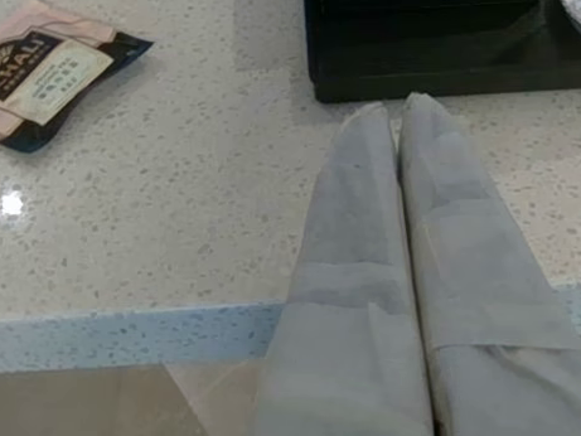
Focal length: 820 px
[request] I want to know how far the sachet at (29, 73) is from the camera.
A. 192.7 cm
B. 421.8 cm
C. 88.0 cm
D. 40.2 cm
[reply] D
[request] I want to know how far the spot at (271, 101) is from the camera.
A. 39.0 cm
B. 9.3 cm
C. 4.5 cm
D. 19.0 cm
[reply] A
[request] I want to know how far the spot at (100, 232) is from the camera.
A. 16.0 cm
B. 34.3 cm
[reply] B
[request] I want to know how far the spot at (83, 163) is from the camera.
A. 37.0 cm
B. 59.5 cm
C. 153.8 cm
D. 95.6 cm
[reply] A
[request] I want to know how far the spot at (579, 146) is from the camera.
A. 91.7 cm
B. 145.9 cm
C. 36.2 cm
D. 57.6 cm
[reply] C
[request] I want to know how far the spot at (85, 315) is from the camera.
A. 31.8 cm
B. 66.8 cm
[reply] A
